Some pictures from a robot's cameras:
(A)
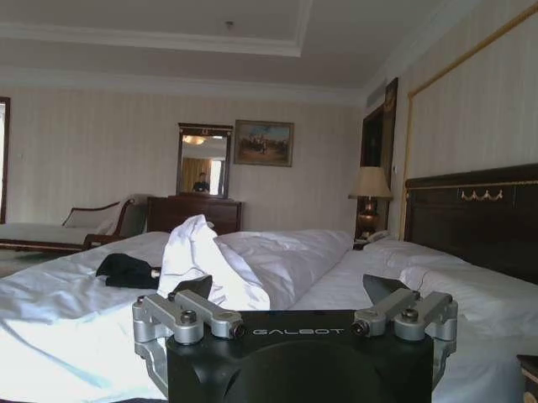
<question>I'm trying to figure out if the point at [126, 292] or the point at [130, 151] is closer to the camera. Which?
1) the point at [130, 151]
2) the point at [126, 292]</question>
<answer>2</answer>
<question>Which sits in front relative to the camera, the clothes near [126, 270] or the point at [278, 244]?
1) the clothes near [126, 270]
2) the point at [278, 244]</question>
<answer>1</answer>
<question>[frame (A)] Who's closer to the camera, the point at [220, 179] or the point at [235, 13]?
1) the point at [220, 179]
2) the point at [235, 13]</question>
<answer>2</answer>
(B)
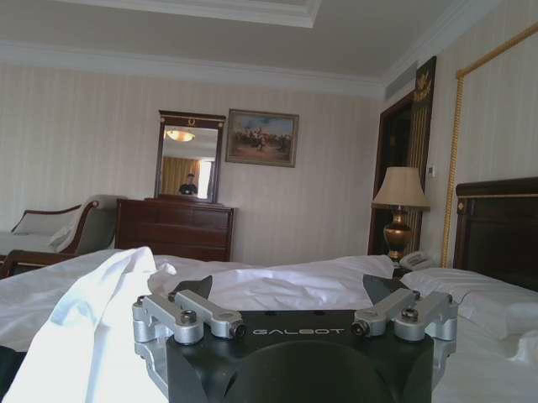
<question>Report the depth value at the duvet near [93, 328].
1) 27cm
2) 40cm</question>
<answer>2</answer>
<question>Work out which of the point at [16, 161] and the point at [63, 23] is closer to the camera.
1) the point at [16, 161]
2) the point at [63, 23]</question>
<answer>2</answer>
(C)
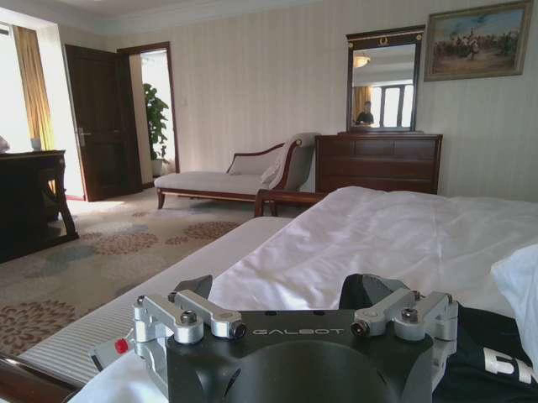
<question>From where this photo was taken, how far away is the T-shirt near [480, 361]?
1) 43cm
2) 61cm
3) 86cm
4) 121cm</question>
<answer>1</answer>
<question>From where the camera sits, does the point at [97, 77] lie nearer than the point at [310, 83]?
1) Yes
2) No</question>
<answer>2</answer>
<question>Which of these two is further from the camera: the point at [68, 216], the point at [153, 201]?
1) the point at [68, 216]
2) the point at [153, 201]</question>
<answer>2</answer>
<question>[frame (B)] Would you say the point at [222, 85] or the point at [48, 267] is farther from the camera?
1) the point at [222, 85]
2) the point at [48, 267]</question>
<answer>1</answer>
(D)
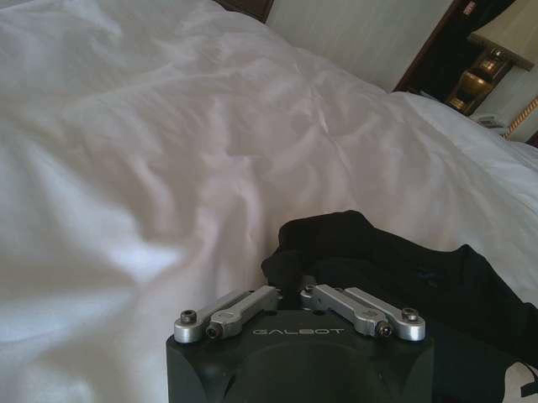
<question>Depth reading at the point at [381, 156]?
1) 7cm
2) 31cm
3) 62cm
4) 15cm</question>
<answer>3</answer>
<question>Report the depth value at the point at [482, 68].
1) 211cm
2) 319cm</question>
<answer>1</answer>
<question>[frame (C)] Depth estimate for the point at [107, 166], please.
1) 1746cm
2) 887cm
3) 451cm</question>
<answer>3</answer>
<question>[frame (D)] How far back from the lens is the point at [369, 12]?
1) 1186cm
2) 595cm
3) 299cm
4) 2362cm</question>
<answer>3</answer>
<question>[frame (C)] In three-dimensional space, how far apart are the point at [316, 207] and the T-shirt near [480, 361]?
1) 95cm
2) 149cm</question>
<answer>1</answer>
